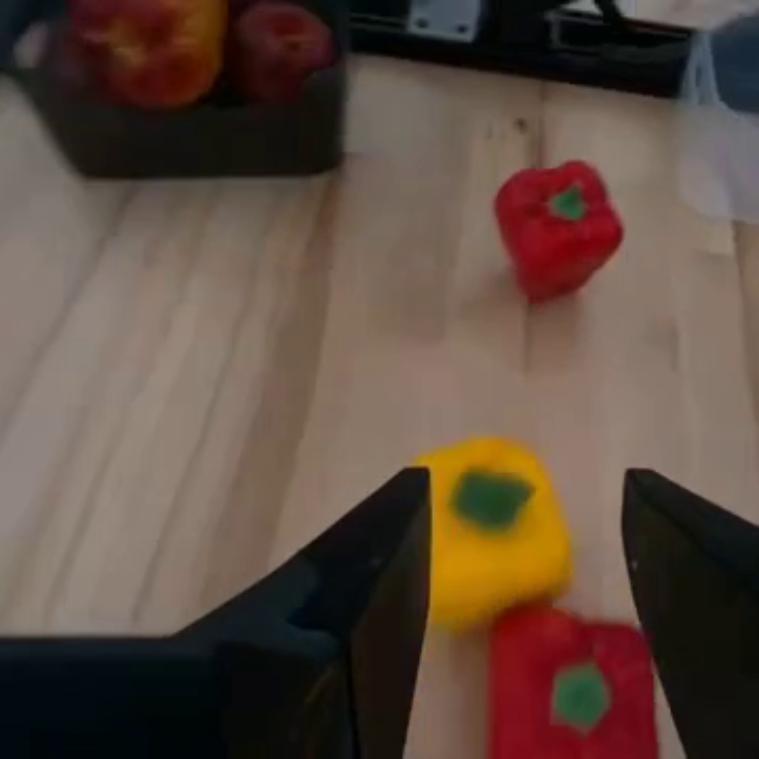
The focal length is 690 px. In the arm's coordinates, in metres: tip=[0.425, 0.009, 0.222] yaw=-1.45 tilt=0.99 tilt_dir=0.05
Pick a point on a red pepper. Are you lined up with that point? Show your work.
Red pepper: pixel (559, 222)
Where the gripper would land if it went straight down: (445, 743)
Error right in the image ≈ 0.049 m
Error up in the image ≈ 0.233 m
Image right, in the arm's axes = (cos(yaw), sin(yaw)) = (cos(-1.45), sin(-1.45)) = (0.121, -0.993)
Image up, in the arm's axes = (-sin(yaw), cos(yaw)) = (0.993, 0.121)
Move = error right · image right + error up · image up = 0.049 · (0.121, -0.993) + 0.233 · (0.993, 0.121) = (0.237, -0.020) m
Target = tip + move = (0.425, 0.009) + (0.237, -0.020) = (0.662, -0.011) m
Distance to move = √(0.237² + (-0.020)²) = 0.238 m
Lined up (within 0.02 m)? 0.238 ≥ 0.02, so no
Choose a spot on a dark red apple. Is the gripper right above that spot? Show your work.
Dark red apple: pixel (283, 34)
Where the gripper would land if it went straight down: (445, 743)
Error right in the image ≈ -0.107 m
Error up in the image ≈ 0.343 m
Image right, in the arm's axes = (cos(yaw), sin(yaw)) = (cos(-1.45), sin(-1.45)) = (0.121, -0.993)
Image up, in the arm's axes = (-sin(yaw), cos(yaw)) = (0.993, 0.121)
Move = error right · image right + error up · image up = -0.107 · (0.121, -0.993) + 0.343 · (0.993, 0.121) = (0.328, 0.148) m
Target = tip + move = (0.425, 0.009) + (0.328, 0.148) = (0.753, 0.157) m
Distance to move = √(0.328² + 0.148²) = 0.360 m
Lined up (within 0.02 m)? 0.360 ≥ 0.02, so no
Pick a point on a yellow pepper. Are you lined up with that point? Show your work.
Yellow pepper: pixel (498, 526)
Where the gripper would land if it went straight down: (445, 743)
Error right in the image ≈ 0.014 m
Error up in the image ≈ 0.063 m
Image right, in the arm's axes = (cos(yaw), sin(yaw)) = (cos(-1.45), sin(-1.45)) = (0.121, -0.993)
Image up, in the arm's axes = (-sin(yaw), cos(yaw)) = (0.993, 0.121)
Move = error right · image right + error up · image up = 0.014 · (0.121, -0.993) + 0.063 · (0.993, 0.121) = (0.064, -0.006) m
Target = tip + move = (0.425, 0.009) + (0.064, -0.006) = (0.489, 0.003) m
Distance to move = √(0.064² + (-0.006)²) = 0.064 m
Lined up (within 0.02 m)? 0.064 ≥ 0.02, so no
